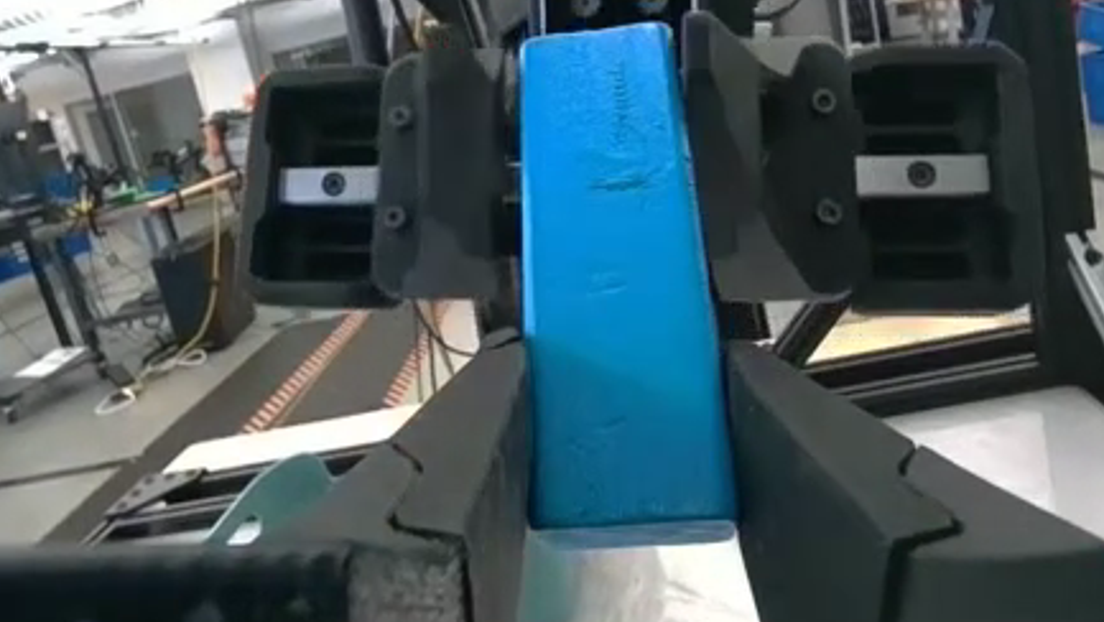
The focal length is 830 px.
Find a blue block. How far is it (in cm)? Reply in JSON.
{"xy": [633, 460], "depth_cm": 10.7}
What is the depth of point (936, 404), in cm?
58.5
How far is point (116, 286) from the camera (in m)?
5.00
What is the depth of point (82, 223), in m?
4.91
